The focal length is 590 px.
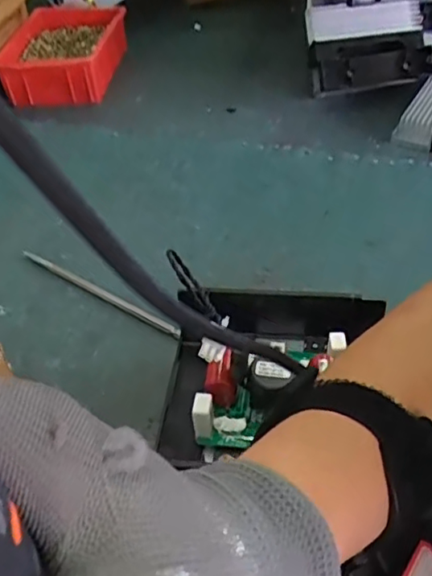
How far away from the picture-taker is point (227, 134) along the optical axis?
2.237 feet

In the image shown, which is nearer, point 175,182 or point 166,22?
point 175,182

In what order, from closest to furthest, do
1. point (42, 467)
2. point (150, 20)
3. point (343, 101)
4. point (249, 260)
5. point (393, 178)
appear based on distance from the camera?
point (42, 467) < point (249, 260) < point (393, 178) < point (343, 101) < point (150, 20)

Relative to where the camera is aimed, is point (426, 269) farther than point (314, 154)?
No

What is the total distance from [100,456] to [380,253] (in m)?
0.447

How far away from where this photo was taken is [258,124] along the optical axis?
69.4 cm

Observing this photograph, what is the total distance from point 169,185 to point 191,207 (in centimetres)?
4.9

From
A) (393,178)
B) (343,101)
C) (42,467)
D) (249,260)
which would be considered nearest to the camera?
(42,467)

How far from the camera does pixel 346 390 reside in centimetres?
21.3

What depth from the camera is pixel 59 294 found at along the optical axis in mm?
502

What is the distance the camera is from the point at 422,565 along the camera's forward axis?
22.4cm

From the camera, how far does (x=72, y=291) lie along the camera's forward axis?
50.4 cm

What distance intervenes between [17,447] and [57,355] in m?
0.362

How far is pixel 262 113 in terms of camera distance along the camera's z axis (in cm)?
73.1

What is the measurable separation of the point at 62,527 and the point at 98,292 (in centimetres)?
40.2

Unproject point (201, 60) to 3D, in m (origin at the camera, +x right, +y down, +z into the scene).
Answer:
(-0.022, -0.346, 0.897)

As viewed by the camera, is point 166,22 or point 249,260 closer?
point 249,260

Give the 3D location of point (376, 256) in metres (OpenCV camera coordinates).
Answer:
(0.142, -0.028, 0.519)

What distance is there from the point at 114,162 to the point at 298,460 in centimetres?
50.8

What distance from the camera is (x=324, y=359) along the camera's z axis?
345 mm

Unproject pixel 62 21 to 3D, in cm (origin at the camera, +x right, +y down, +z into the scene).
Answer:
(-23.6, -41.0, 90.7)

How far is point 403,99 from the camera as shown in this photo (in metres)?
0.709

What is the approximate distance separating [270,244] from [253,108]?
0.928 ft
